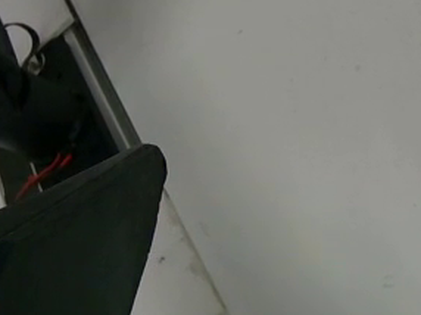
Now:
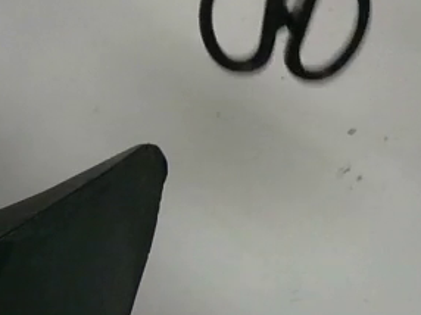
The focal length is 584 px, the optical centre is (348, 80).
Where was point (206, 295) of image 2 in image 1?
[298, 248]
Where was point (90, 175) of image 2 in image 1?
on the gripper
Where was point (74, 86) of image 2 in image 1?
[225, 3]
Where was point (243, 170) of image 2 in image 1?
[368, 131]
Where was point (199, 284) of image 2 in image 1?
[293, 235]
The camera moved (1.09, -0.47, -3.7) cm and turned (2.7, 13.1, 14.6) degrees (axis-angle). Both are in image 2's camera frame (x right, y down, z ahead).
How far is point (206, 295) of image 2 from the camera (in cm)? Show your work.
Match in image 1: (298, 248)
Lens distortion: small
Without the rotation = (298, 248) rotated by (-2.7, -13.1, -14.6) degrees = (209, 310)
Parallax in y = 310 - 295 = 15 px
Pixels from centre = 310 - 80 = 230 px
Depth = (focal length * move down - pixels from centre * move ahead) / parallax = (584 * (-0.47) - 230 * (-3.7)) / 15 = (-274.48 - (-851)) / 15 = 576.52 / 15 = 38.4 cm
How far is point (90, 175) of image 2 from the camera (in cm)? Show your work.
Match in image 1: it moves with the camera, so can't triangulate
Depth ~ 11.7 cm
